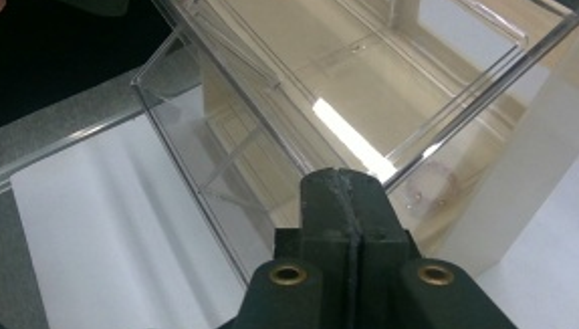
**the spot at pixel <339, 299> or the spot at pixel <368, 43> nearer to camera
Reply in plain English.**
Should be the spot at pixel <339, 299>.

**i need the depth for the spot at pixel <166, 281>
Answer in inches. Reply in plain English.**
Depth: 13.4 inches.

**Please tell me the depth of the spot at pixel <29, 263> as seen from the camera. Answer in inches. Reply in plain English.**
42.8 inches or so.

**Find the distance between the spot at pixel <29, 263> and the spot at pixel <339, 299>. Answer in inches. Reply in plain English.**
I'd say 48.1 inches.

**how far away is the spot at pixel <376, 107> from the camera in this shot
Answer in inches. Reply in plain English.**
About 10.0 inches from the camera.

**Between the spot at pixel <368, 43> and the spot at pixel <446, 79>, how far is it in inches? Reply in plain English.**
Roughly 2.2 inches.

